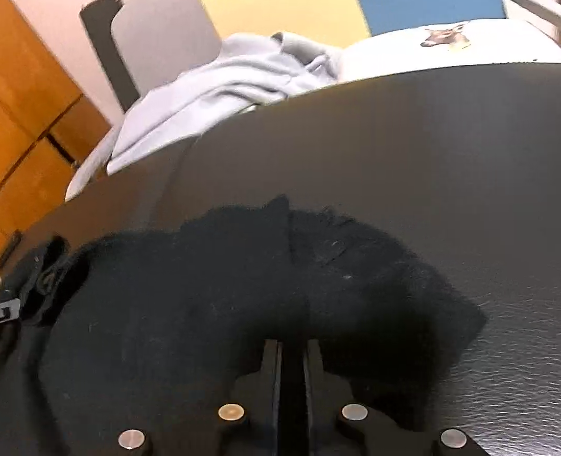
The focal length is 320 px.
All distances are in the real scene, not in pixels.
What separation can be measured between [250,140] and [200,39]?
0.701m

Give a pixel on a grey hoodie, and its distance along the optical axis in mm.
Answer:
(236, 74), 670 mm

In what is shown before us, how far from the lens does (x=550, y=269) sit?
4.70 inches

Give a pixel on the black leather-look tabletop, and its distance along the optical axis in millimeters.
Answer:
[498, 158], 178 millimeters

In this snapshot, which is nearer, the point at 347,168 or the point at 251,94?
the point at 347,168

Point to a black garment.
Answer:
(211, 289)

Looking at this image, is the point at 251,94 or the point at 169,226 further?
the point at 251,94

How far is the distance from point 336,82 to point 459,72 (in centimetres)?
44.4

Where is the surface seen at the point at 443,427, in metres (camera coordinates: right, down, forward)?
(0.067, 0.079, 0.101)

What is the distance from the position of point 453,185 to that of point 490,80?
15.8cm

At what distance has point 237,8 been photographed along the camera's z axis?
0.722 meters

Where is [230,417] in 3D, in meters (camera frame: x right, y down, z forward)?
(-0.013, 0.046, 0.070)

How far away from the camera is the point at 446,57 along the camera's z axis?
441 mm

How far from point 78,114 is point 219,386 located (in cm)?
157.6

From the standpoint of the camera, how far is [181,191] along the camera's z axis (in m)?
0.333

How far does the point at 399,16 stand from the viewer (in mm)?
634

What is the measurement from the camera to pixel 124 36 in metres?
0.869

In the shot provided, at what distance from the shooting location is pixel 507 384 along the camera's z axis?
99 mm

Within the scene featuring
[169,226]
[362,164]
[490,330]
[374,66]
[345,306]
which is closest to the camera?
[490,330]

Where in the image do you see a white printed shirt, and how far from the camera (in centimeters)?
[445, 43], 45.9 centimeters

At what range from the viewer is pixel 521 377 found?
3.85 inches
